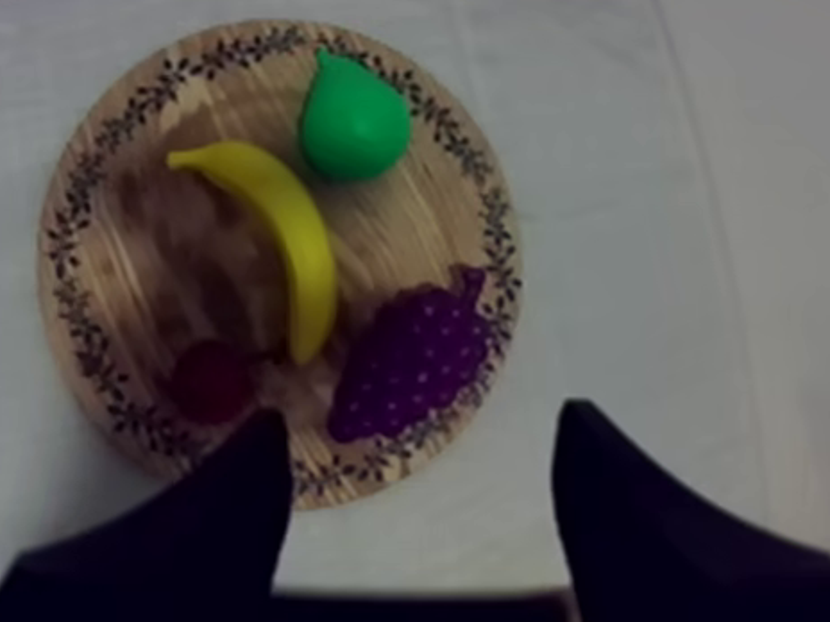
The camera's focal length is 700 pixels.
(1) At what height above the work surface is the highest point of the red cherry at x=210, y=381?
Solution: 4.3 cm.
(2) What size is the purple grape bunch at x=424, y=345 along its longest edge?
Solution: 10.2 cm.
